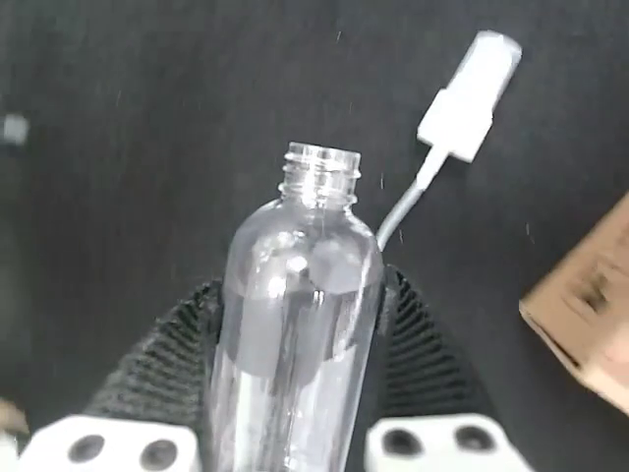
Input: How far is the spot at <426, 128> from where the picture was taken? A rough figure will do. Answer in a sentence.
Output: The estimated depth of the spot at <426, 128> from the camera is 18 cm.
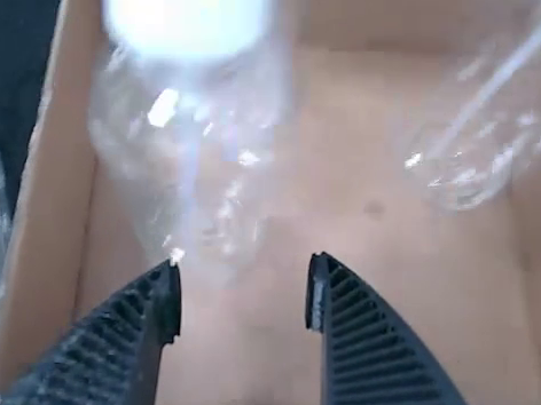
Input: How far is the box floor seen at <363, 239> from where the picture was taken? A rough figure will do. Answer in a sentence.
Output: The estimated depth of the box floor seen at <363, 239> from the camera is 19 cm.
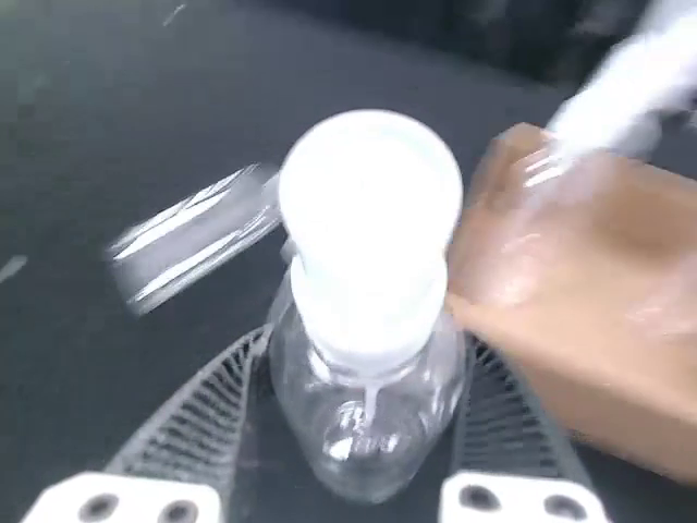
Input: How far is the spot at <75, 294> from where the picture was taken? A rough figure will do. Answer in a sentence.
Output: The estimated depth of the spot at <75, 294> from the camera is 28 cm.
